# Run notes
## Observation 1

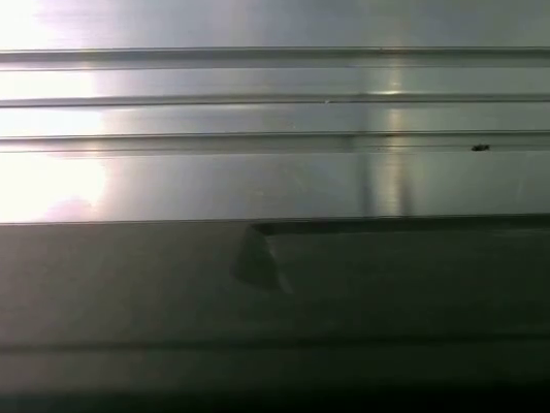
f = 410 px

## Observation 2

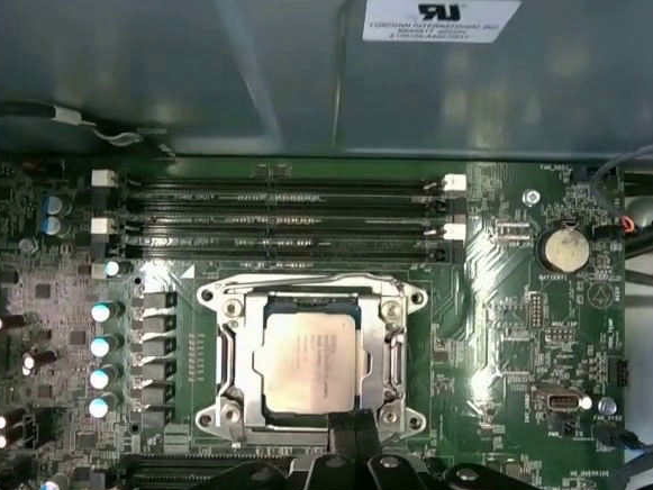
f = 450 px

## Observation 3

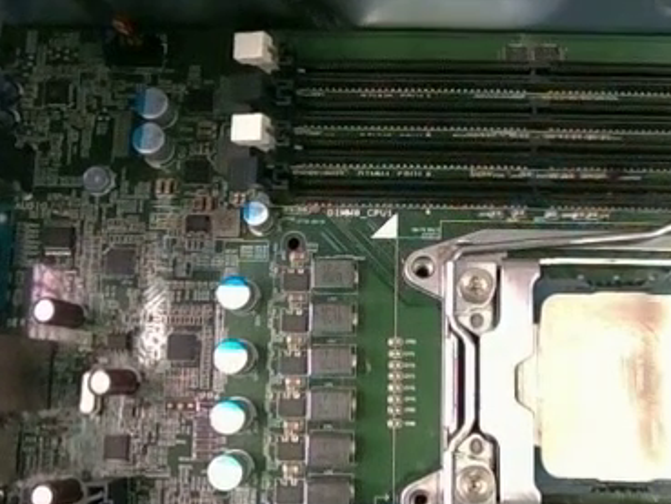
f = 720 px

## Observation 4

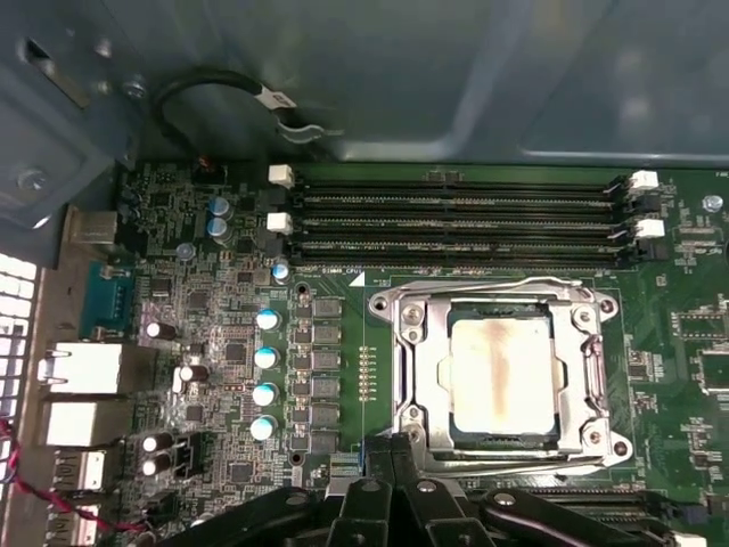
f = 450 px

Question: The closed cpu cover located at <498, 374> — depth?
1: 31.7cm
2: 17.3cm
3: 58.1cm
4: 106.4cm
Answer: 2: 17.3cm

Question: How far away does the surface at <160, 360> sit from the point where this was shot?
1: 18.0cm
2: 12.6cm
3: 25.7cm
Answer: 1: 18.0cm

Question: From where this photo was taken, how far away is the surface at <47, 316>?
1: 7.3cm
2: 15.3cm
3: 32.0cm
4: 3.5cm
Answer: 2: 15.3cm

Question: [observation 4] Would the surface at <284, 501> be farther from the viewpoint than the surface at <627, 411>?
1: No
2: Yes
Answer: 1: No

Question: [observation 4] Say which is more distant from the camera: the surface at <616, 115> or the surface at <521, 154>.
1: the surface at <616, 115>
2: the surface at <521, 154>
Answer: 2: the surface at <521, 154>

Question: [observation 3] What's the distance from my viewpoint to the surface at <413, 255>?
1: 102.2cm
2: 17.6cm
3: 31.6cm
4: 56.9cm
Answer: 2: 17.6cm

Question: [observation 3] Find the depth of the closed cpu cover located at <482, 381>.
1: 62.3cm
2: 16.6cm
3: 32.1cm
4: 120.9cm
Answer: 2: 16.6cm

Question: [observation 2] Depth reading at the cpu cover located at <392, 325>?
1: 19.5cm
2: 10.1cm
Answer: 1: 19.5cm

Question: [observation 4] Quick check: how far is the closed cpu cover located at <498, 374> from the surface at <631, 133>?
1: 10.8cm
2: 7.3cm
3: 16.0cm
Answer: 1: 10.8cm

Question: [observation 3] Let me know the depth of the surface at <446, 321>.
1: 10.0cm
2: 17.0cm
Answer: 2: 17.0cm

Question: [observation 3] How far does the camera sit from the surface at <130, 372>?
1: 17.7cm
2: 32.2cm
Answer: 1: 17.7cm

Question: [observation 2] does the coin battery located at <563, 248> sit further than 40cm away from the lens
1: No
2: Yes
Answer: 1: No

